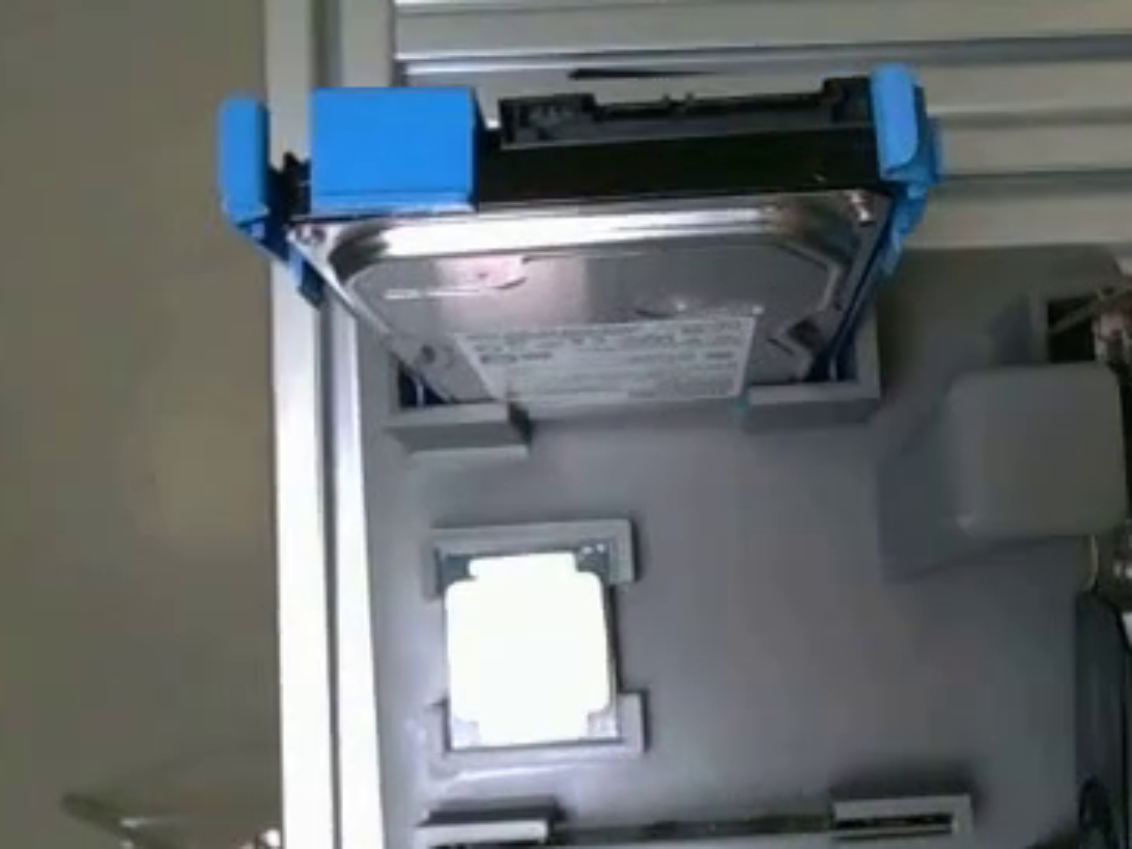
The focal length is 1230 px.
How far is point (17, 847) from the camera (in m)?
1.178
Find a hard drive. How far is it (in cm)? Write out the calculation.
Location: (576, 256)
Edges: (284, 259), (902, 235)
Apparent span = √((902 - 284)² + (259 - 235)²) = 618 px
True span ≈ 10.8 cm
Depth = focal length × true span / apparent span = 1230 × 10.8 / 618 = 21.5 cm
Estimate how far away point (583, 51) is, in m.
0.356
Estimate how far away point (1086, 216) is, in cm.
35.0
